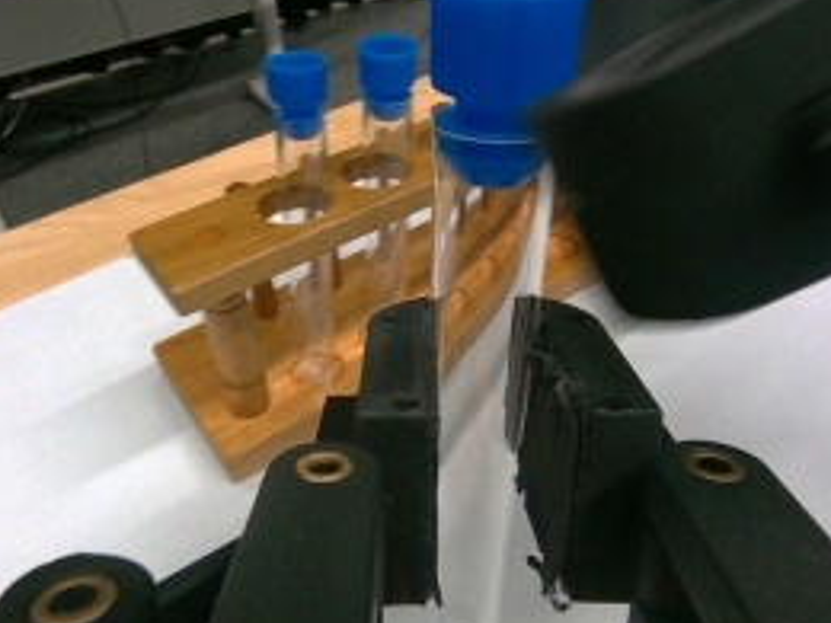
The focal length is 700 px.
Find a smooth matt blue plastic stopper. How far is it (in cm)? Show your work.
Position in the image: (385, 49)
Endpoints: (388, 36), (388, 119)
Size in the image = 119 - 36 = 83 px
Actual size ~ 2.2 cm
Distance from the camera = focal length * actual size / size in the image = 700 * 2.2 / 83 = 18.6 cm
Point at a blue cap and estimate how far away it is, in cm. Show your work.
Position in the image: (295, 68)
Endpoints: (297, 52), (297, 135)
Size in the image = 135 - 52 = 83 px
Actual size ~ 2.1 cm
Distance from the camera = focal length * actual size / size in the image = 700 * 2.1 / 83 = 17.7 cm
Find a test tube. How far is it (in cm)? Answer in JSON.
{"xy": [295, 202], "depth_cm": 20.8}
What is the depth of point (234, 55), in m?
2.071
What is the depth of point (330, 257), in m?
0.218
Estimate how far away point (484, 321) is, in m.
0.076
